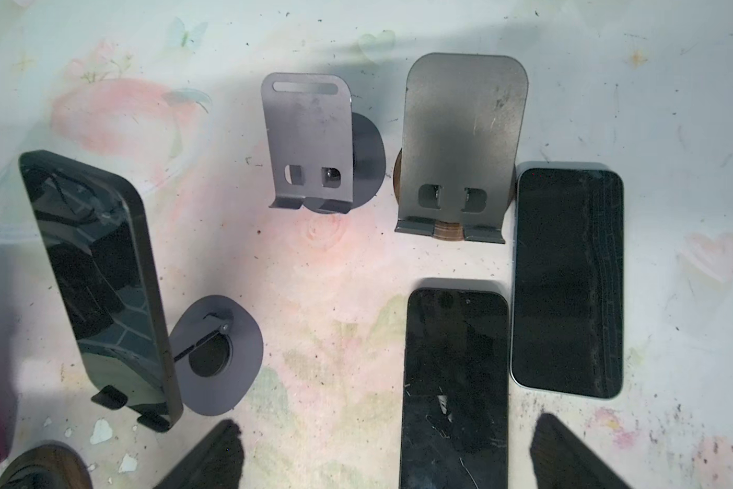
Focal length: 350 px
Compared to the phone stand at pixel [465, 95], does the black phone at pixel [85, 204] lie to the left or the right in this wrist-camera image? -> left
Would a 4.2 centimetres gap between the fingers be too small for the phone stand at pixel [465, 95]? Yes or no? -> yes
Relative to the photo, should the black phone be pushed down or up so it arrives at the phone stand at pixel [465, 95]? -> up
